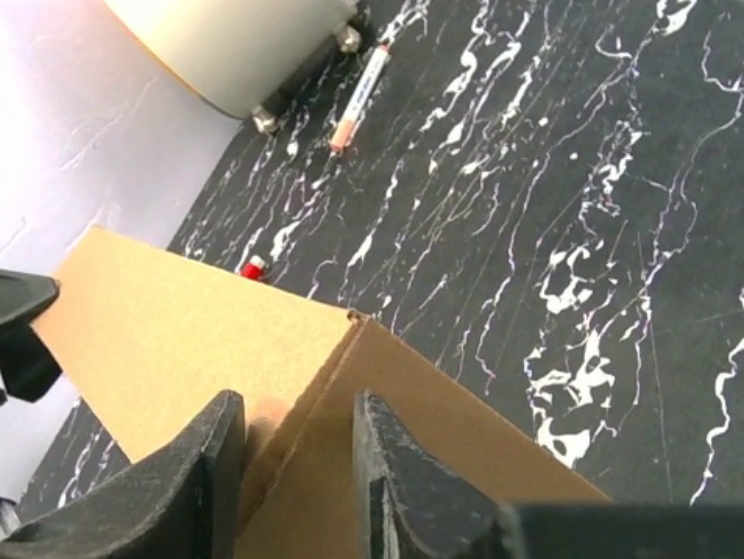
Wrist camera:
- Please say distance from gripper finger tip until the corner there at <297, 417>.
- 0.4 centimetres.
